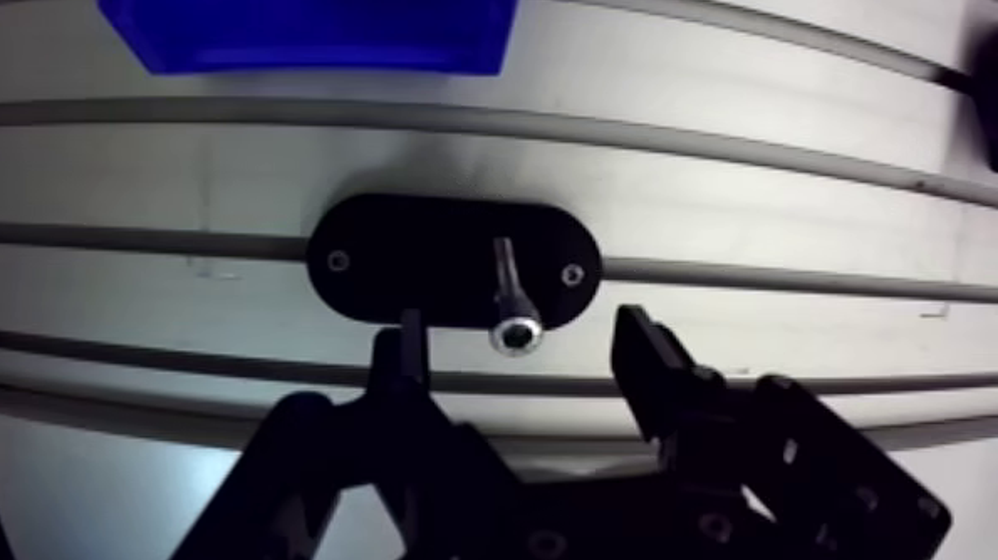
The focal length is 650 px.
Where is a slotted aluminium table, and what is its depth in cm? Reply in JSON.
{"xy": [123, 165], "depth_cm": 22.3}
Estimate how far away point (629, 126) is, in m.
0.222
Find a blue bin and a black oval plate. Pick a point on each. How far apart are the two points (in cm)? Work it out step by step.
Blue bin: pixel (311, 7), depth ≈ 20.1 cm
Black oval plate: pixel (408, 260), depth ≈ 21.7 cm
Offset in the image plane ≈ 9.1 cm
Depth offset = 21.7 - 20.1 = 1.6 cm
Distance = √(offset in the image plane² + depth offset²) = √(9.1² + 1.6²) = 9.2 cm
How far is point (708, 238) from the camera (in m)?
0.228
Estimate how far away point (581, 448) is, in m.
0.253
